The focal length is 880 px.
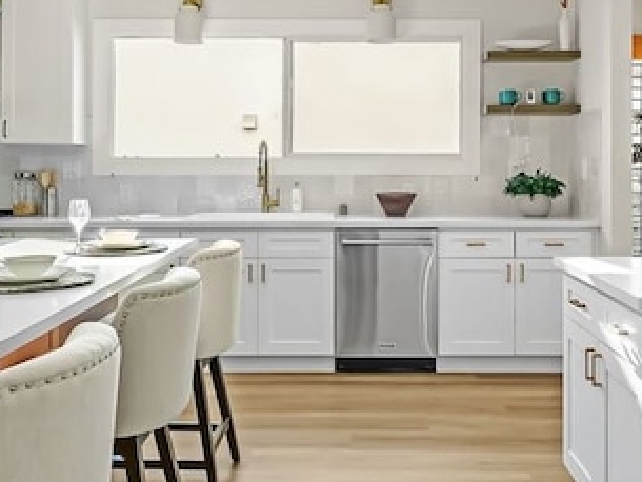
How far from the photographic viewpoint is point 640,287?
2.38 m

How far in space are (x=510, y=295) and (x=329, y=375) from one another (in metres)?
1.12

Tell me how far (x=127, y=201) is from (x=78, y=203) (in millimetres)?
2449

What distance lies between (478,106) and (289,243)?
152 cm

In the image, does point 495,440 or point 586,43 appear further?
point 586,43

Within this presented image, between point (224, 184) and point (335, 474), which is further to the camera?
point (224, 184)

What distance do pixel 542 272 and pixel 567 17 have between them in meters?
1.57

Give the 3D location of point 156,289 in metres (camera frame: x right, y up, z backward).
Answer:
(-0.38, -0.11, -2.05)

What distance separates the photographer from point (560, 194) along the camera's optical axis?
17.3ft

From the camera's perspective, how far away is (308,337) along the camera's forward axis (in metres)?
5.04

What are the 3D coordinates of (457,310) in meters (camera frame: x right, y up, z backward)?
(0.78, -0.39, -4.99)

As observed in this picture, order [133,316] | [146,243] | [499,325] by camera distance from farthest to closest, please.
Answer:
1. [499,325]
2. [146,243]
3. [133,316]

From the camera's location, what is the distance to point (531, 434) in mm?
3867

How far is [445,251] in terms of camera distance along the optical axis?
16.3 ft

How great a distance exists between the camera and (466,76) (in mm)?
5451

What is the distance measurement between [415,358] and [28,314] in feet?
11.2

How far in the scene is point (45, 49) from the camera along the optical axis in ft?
17.2

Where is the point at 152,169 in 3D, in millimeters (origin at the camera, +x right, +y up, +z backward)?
(-1071, 460, -5592)

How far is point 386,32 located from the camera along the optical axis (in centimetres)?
534

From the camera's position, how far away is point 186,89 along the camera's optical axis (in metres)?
5.65

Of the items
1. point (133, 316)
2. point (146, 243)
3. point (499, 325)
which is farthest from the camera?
point (499, 325)

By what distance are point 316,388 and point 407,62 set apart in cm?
220

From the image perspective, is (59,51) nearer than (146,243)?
No
